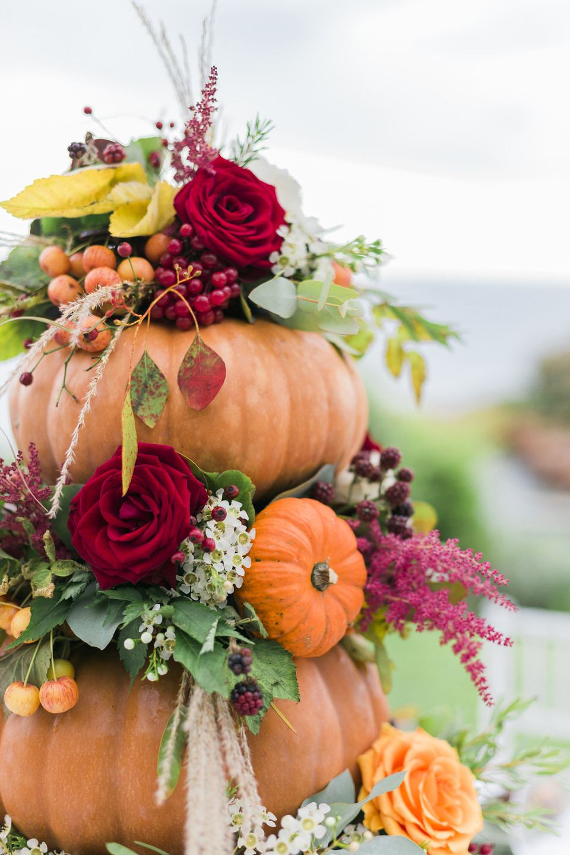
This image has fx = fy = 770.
breadth of the white flower cluster seen at (222, 559) (centimetres) ... 4.1
the red rose seen at (136, 517) width (centimetres) ... 8.3
the green leaf seen at (128, 442) actual length (centimetres) ... 5.7
the large orange pumpkin seen at (233, 431)/the green leaf seen at (128, 442) closer to camera ... green leaf
the large orange pumpkin seen at (233, 431) length (centimetres) ... 23.0
Euclidean distance the green leaf seen at (128, 442) to the white flower cluster seen at (222, 559) (centimetres) ... 9.0
the small orange pumpkin seen at (304, 575) physical width (centimetres) ... 9.8
the pink astilbe plume seen at (426, 604) width estimate (centimetres) ... 7.1
